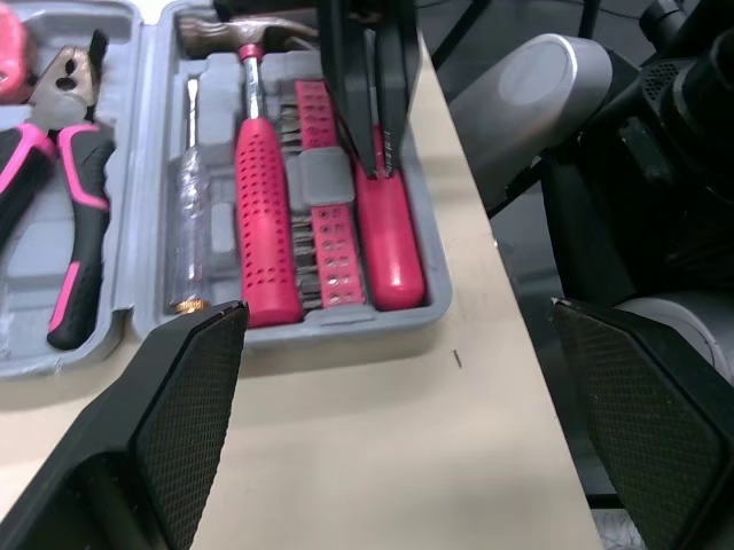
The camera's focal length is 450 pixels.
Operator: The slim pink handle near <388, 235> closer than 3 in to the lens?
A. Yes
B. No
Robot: B.
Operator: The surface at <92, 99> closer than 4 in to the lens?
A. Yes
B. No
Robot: B.
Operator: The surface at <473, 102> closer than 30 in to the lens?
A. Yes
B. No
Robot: A.
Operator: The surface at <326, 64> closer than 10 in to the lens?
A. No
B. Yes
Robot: B.
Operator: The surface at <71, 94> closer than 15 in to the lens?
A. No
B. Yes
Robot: B.
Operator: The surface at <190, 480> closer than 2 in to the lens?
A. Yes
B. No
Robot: B.
